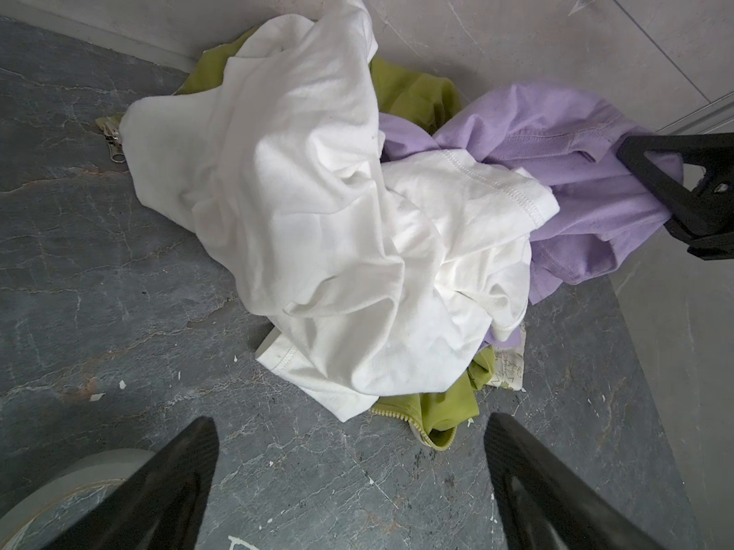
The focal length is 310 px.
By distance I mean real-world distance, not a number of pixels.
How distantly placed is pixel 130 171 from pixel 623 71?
2.173ft

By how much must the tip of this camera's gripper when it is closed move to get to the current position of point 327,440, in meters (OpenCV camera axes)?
(-0.029, 0.085, 0.173)

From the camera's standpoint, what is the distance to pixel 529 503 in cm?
7.2

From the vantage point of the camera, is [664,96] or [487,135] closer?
[487,135]

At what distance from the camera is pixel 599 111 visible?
25.2 centimetres

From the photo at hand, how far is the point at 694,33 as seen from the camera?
1.420 ft

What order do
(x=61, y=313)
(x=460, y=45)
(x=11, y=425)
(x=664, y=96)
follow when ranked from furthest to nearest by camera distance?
(x=664, y=96) > (x=460, y=45) > (x=61, y=313) > (x=11, y=425)

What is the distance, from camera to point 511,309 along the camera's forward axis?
248mm

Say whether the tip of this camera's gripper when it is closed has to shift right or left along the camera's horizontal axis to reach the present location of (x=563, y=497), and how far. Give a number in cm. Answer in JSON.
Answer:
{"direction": "right", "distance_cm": 4.1}

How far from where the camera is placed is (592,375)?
0.531 m

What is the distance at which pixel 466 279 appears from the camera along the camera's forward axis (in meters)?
0.237

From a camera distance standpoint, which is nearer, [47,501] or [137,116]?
[47,501]

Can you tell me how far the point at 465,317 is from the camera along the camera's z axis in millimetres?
240

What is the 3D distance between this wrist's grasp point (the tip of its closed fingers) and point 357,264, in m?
0.124

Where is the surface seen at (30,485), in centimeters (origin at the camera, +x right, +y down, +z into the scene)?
(-19.3, 11.3, 17.1)

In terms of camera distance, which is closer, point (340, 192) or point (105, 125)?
point (340, 192)

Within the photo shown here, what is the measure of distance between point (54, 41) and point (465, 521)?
21.51 inches

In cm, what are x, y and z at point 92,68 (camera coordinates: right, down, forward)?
(-23.0, -16.2, 24.2)

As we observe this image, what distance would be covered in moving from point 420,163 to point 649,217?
168 mm

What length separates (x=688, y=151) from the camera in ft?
0.740

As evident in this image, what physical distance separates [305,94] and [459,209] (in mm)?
131

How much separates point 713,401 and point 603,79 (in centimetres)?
57.6

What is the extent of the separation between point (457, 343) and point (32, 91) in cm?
36.8

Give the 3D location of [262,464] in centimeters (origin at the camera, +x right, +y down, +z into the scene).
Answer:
(-8.1, 13.5, 23.7)

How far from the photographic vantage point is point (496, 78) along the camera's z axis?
1.454 ft

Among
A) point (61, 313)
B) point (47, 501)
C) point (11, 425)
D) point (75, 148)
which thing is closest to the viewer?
point (47, 501)

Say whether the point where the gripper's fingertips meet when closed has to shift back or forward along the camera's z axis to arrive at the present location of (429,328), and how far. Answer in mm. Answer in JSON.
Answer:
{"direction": "forward", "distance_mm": 122}
